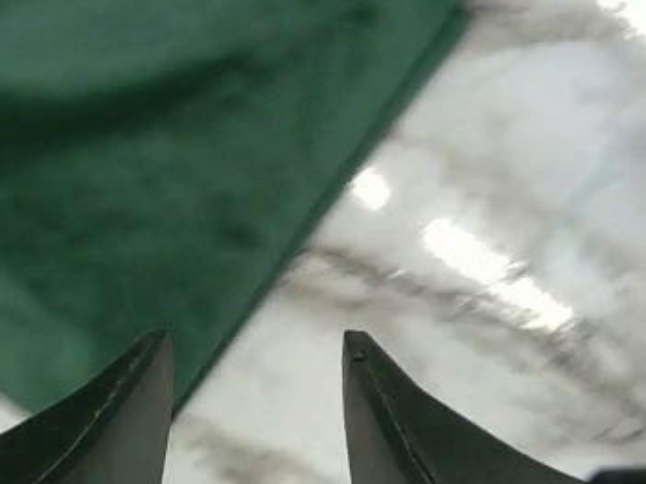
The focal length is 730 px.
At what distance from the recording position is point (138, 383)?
11.2cm

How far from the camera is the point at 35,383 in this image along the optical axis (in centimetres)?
30.5

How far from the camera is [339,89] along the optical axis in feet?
0.75

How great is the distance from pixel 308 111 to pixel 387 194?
0.04 metres

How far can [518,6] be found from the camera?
209 mm

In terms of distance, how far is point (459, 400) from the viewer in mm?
268

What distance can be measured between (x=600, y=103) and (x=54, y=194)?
0.618 ft

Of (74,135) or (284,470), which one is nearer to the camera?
(74,135)

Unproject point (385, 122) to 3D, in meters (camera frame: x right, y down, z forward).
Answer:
(0.019, -0.038, 0.230)

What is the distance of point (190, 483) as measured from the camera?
0.31 metres

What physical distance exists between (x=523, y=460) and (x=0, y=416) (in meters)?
0.30

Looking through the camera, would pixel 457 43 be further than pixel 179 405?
No

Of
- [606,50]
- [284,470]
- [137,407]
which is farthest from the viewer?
[284,470]

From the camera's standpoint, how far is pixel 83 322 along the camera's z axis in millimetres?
284

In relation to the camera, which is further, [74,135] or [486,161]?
[74,135]

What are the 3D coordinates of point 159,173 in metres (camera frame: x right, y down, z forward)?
(-0.058, -0.024, 0.253)

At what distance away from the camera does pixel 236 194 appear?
0.25m

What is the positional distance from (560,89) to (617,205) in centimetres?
4.1

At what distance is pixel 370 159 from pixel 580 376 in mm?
106

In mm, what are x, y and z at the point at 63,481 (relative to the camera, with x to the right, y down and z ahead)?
(-28, 26, 76)

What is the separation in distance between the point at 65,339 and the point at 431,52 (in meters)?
0.18

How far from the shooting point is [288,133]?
0.780 ft

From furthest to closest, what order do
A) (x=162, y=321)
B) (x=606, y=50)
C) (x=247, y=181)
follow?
(x=162, y=321), (x=247, y=181), (x=606, y=50)
